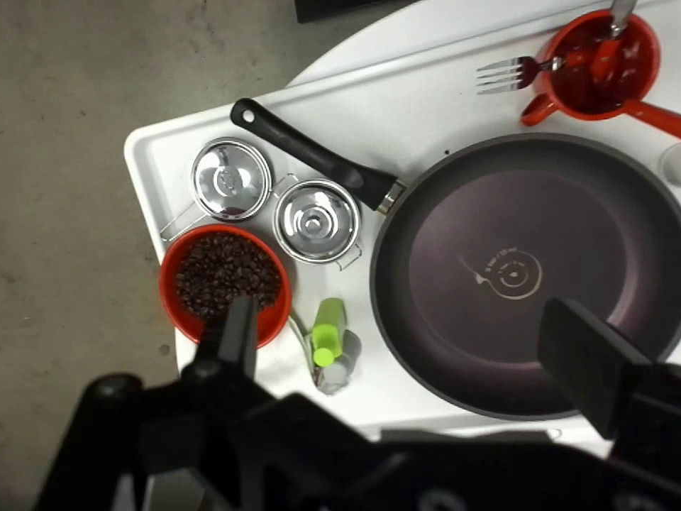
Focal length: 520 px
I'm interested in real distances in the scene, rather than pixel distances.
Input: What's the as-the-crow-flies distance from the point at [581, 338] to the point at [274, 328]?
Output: 0.50 metres.
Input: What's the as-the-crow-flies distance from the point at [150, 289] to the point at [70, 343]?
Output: 0.36 metres.
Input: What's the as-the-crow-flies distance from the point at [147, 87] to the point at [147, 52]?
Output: 0.09 metres.
